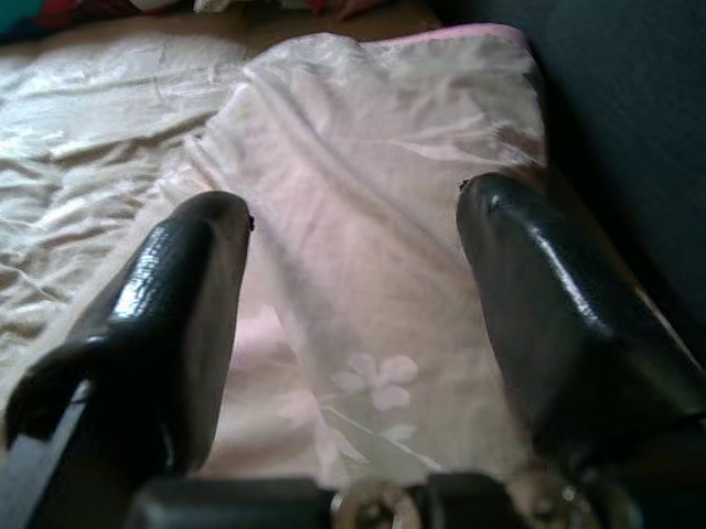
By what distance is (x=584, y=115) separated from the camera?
44.1 cm

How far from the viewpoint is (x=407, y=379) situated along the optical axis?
9.35 inches

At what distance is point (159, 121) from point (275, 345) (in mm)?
560

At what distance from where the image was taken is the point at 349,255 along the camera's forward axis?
0.31 metres

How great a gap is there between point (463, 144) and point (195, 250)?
1.099ft

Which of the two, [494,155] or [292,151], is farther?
[292,151]

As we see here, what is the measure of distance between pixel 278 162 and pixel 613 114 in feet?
1.01

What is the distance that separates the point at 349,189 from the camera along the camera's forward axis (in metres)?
0.36

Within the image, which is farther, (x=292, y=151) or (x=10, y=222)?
(x=10, y=222)

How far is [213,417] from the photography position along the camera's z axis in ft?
0.25

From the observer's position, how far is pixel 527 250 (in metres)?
0.07

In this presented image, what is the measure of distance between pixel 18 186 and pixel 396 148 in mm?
564

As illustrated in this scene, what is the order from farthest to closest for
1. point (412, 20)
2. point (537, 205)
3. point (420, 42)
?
point (412, 20), point (420, 42), point (537, 205)

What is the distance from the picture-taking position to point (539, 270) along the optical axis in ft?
0.21

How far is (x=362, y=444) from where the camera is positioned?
21.9cm

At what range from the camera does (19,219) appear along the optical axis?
58.0cm

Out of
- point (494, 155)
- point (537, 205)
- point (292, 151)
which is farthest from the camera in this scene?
point (292, 151)

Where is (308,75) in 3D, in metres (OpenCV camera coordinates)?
(-0.048, -0.212, 0.503)

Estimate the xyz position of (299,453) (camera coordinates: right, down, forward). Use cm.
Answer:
(-2.6, 9.7, 22.4)

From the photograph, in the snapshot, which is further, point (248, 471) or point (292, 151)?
point (292, 151)

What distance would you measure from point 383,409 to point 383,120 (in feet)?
0.93

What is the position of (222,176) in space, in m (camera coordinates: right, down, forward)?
(-0.118, -0.077, 0.405)

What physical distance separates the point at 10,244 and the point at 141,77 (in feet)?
1.27
